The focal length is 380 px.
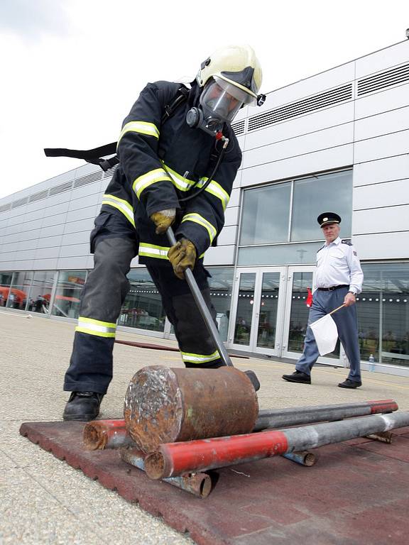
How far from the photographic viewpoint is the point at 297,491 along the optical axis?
1048 millimetres

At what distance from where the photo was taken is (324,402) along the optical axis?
9.73 ft

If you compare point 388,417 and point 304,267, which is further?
point 304,267

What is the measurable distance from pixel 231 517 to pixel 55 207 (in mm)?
22153

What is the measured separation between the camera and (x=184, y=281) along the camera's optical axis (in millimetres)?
2035

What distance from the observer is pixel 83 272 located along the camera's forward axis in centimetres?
1733

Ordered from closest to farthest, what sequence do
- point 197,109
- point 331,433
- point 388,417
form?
point 331,433 < point 388,417 < point 197,109

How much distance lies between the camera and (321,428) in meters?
1.23

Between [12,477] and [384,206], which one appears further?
[384,206]

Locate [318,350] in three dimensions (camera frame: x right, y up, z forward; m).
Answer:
(1.29, -0.88, 4.32)

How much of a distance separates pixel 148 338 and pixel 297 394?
28.2 ft

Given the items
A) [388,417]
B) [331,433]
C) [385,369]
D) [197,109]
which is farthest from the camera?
[385,369]

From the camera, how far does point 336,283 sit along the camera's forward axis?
4.71m

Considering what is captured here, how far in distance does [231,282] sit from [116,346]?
5650 mm

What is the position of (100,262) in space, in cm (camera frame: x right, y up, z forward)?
(-50, 5, 185)

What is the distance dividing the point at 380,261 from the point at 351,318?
15.4ft

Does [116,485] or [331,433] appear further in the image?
[331,433]

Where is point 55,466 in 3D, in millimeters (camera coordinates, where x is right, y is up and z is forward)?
(-429, -557, 1099)

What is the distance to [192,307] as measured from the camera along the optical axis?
2.01 metres

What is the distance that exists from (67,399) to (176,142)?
1500 millimetres

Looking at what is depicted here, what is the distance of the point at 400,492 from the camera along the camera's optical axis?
1139 millimetres

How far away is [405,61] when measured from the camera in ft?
31.1

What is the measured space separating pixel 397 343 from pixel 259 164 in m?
6.43
